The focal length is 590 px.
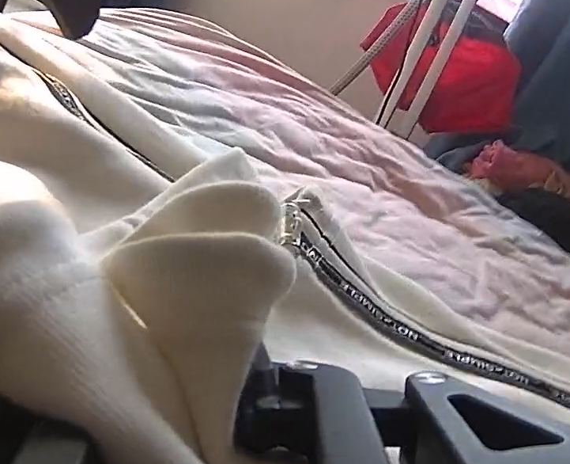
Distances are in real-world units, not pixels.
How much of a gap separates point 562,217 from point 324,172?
796 mm

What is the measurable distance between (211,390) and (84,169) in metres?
0.189

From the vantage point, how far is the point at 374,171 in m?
0.612

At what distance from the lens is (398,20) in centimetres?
128.2

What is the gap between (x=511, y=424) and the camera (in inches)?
3.22

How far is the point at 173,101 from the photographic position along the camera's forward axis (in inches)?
19.78

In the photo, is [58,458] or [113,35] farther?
[113,35]

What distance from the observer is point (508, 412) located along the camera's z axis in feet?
0.274

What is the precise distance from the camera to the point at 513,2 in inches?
63.48

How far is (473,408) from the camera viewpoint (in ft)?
0.286

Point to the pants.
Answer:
[156, 290]

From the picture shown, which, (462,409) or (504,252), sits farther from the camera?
(504,252)

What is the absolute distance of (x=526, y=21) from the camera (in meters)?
1.485

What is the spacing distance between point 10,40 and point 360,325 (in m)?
0.269

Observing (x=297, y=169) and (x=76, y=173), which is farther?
(x=297, y=169)

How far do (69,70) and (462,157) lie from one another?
1322mm

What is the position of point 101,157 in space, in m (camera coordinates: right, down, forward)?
(-0.085, -0.035, 0.264)

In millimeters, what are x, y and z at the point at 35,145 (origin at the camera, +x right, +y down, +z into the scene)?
(-115, -40, 254)
